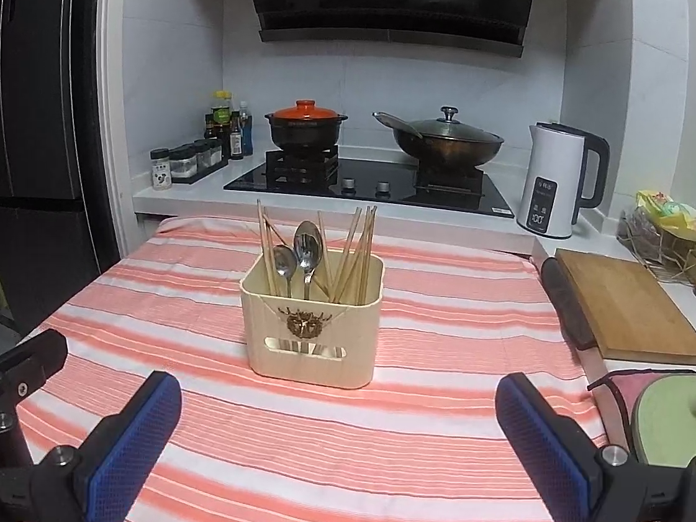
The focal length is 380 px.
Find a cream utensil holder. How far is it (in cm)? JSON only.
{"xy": [320, 342], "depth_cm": 41.8}
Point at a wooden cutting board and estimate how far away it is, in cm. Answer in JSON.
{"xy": [634, 319], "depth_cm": 43.3}
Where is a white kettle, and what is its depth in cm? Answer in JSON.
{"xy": [559, 156], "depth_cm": 67.9}
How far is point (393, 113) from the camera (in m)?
1.26
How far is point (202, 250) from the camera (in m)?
0.76
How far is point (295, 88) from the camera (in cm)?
128.4
